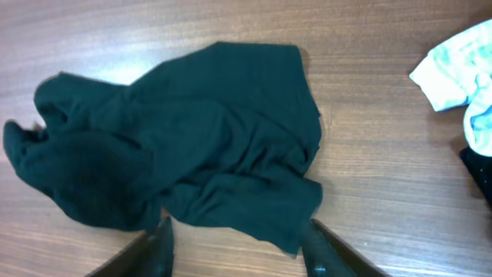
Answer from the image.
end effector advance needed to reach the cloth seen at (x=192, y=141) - 29 centimeters
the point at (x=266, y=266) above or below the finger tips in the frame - Below
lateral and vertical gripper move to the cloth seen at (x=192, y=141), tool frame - Left by 8 centimeters; down by 10 centimeters
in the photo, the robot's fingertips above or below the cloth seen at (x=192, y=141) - Below
